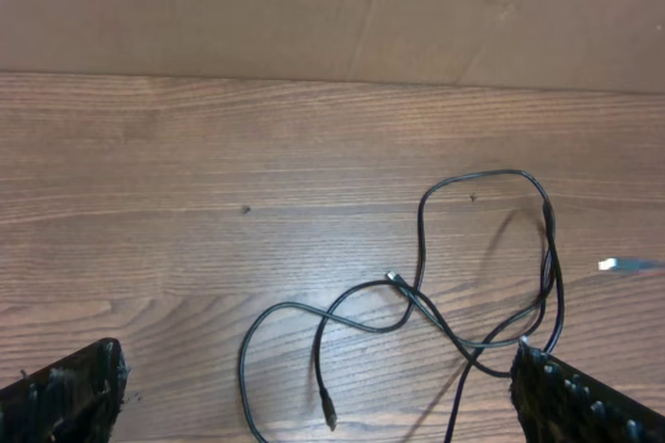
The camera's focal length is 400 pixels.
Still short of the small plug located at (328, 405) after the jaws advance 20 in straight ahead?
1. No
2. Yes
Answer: 1.
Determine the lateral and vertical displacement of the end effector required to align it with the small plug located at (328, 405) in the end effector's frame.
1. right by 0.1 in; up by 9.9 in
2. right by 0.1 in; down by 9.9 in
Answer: 2.
